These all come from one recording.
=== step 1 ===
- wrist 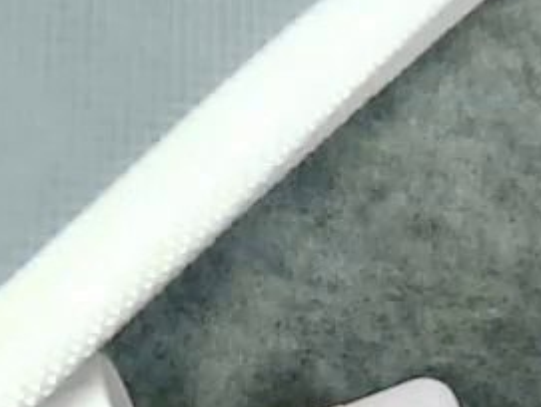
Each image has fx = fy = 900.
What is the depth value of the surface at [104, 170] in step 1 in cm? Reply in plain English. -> From the look of it, the surface at [104, 170] in step 1 is 14.9 centimeters from the camera.
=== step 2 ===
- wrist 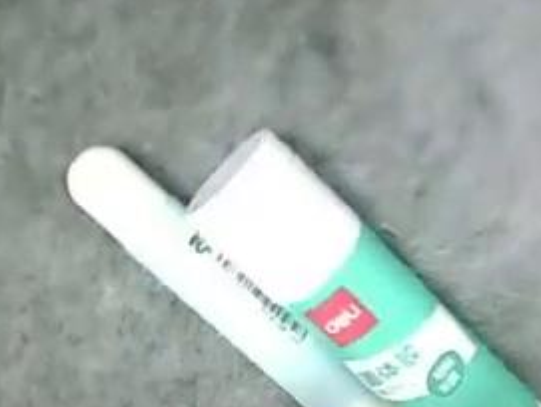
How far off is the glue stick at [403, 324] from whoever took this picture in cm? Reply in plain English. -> Along the camera's viewing axis, the glue stick at [403, 324] is 14.6 centimeters out.
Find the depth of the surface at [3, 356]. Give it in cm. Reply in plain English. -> From the lens, the surface at [3, 356] is about 16.4 centimeters away.
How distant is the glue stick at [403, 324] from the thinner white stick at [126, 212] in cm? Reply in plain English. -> Going straight from the thinner white stick at [126, 212] to the glue stick at [403, 324] covers 4.9 centimeters.
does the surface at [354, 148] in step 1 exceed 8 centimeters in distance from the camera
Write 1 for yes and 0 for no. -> 1
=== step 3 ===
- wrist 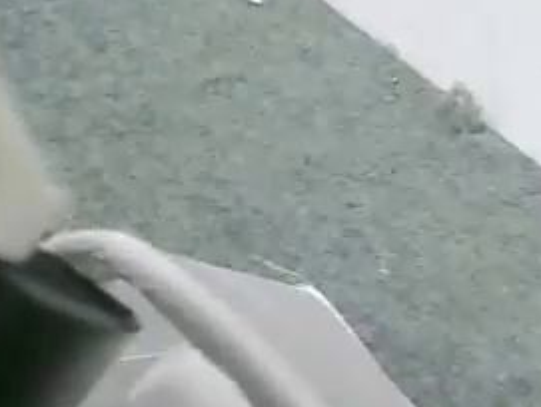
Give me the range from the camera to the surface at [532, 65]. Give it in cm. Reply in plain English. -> The surface at [532, 65] is at a depth of 45.6 centimeters.
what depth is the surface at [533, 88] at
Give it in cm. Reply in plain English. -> The distance from the camera to the surface at [533, 88] comes out to 45.6 centimeters.
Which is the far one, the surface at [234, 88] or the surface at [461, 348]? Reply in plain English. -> When the surface at [234, 88] and the surface at [461, 348] are compared by camera distance, the farther is the surface at [234, 88].
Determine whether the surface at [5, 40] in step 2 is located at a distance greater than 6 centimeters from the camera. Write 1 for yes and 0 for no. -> 1
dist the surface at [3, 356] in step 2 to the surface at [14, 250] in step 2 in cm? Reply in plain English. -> Measured point to point, the surface at [3, 356] in step 2 and the surface at [14, 250] in step 2 are 2.1 centimeters apart.
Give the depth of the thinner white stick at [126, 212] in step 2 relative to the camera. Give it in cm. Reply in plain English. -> The thinner white stick at [126, 212] in step 2 sits 14.9 centimeters from the camera.
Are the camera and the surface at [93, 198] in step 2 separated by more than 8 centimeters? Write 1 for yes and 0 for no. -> 1
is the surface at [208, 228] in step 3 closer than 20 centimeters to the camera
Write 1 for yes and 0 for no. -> 0
